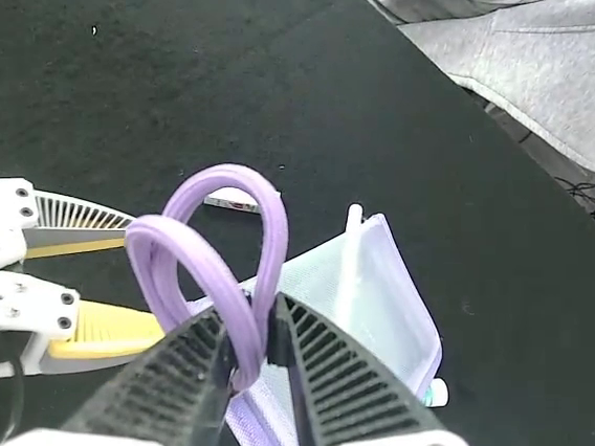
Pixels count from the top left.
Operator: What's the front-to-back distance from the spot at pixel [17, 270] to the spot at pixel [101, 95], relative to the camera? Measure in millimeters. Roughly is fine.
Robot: 210 mm
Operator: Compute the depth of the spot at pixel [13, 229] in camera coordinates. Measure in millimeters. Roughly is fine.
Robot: 188 mm
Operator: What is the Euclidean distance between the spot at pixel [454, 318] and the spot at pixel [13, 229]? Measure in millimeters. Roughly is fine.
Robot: 327 mm
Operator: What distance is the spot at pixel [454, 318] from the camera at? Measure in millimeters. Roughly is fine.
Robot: 395 mm
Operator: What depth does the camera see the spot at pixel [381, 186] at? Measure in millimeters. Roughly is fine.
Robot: 424 mm
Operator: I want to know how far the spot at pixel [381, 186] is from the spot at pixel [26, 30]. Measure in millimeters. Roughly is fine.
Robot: 334 mm
